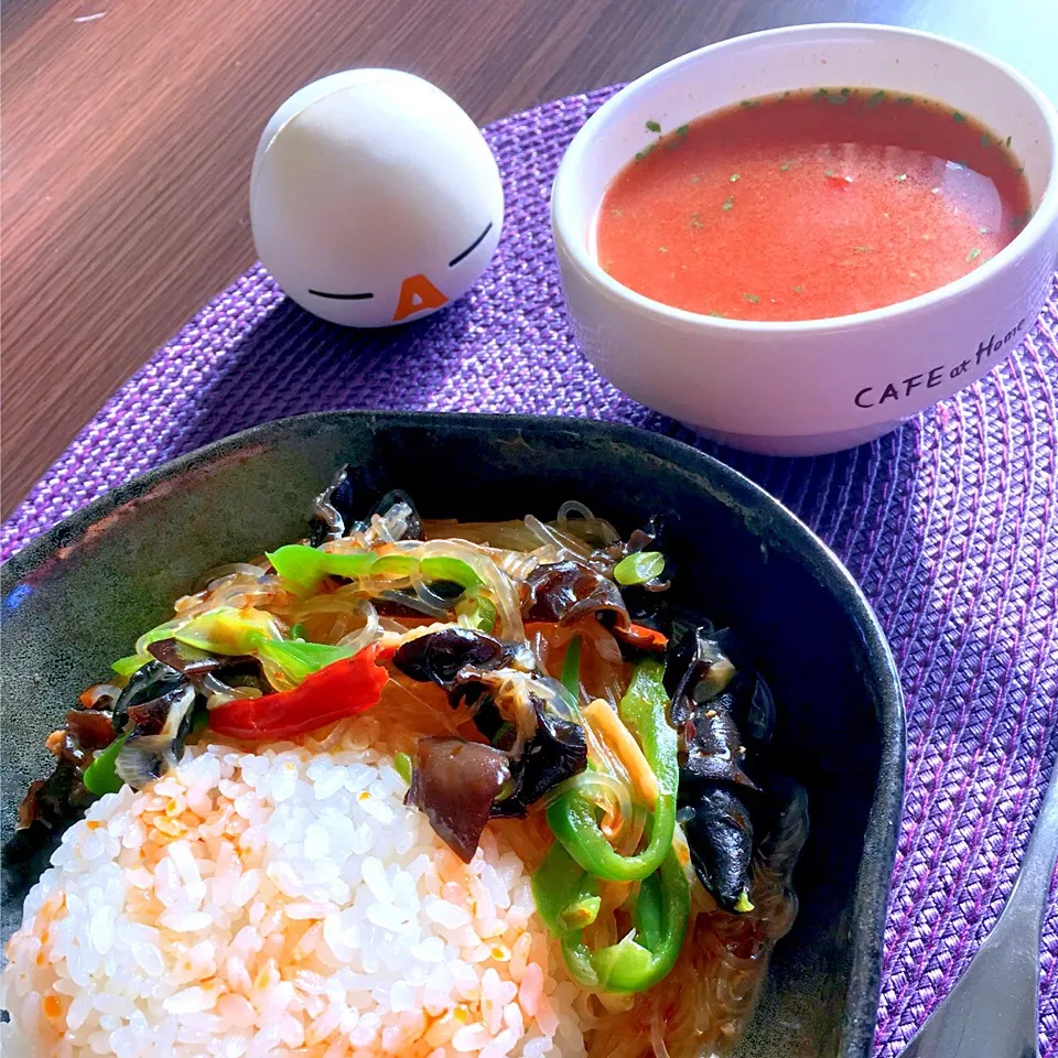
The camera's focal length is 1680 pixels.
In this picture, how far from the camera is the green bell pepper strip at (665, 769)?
330 millimeters
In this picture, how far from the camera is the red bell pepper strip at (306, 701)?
341 millimeters
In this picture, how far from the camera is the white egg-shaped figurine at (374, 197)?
428 millimeters
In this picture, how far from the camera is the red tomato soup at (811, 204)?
393 millimeters
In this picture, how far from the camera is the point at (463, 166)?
439 millimeters
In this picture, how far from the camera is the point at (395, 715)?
348 millimeters
